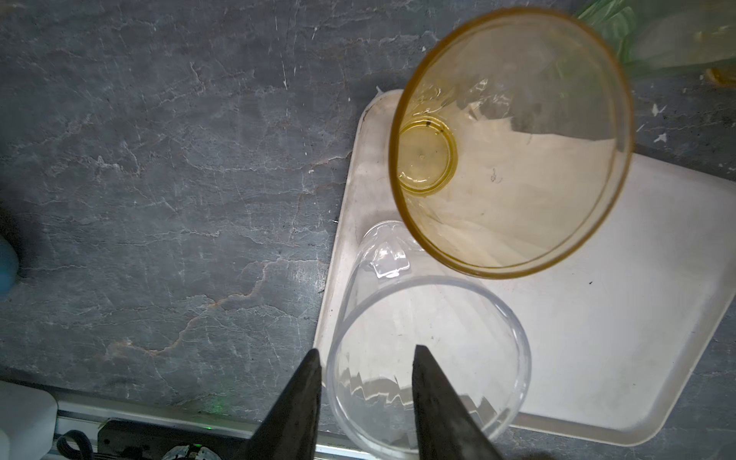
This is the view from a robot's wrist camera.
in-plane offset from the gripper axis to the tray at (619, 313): right by 25.4 centimeters; down by 10.8 centimeters
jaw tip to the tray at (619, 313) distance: 30.5 centimeters
